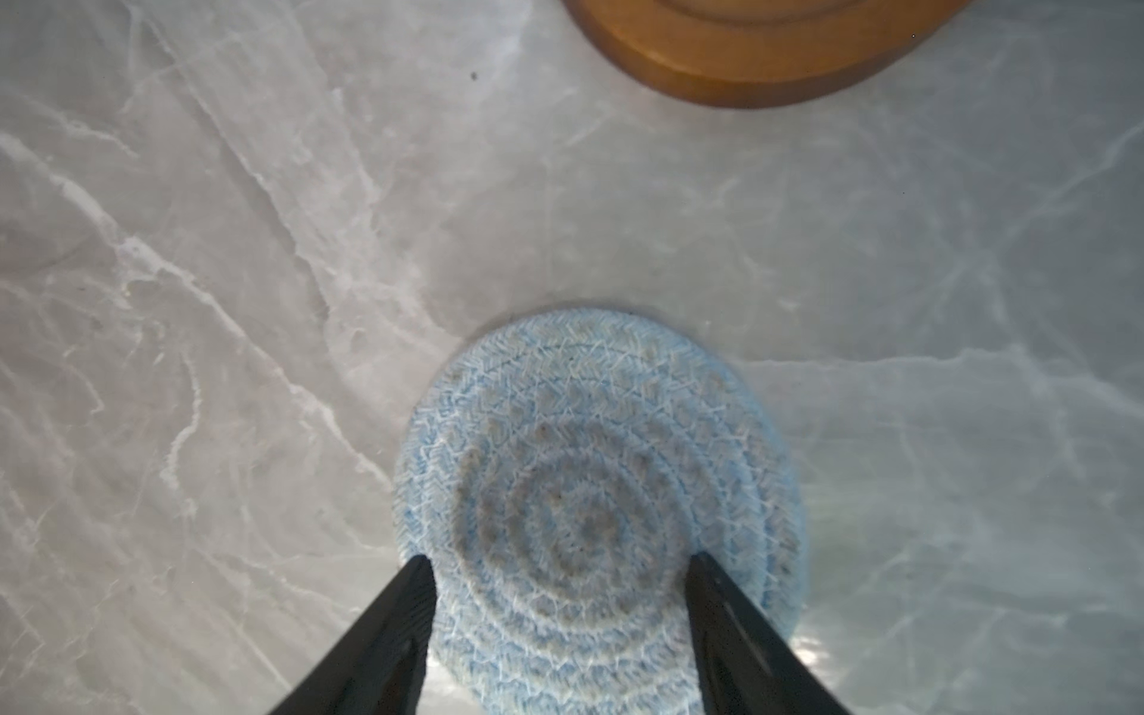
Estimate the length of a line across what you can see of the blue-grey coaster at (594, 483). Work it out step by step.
Actual size ≈ 10.6 cm
Edge pixels: (395, 511), (802, 511)
Size in pixels = 802 - 395 = 407 px
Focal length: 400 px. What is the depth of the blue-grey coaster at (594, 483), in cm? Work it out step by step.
Depth = focal length · actual size / size in pixels = 400 · 10.6 / 407 = 10.4 cm
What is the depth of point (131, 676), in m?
0.135
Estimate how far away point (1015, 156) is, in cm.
8.7
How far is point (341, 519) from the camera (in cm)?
11.8
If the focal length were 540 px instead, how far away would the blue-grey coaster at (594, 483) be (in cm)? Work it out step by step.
Depth = focal length · actual size / size in pixels = 540 · 10.6 / 407 = 14.1 cm
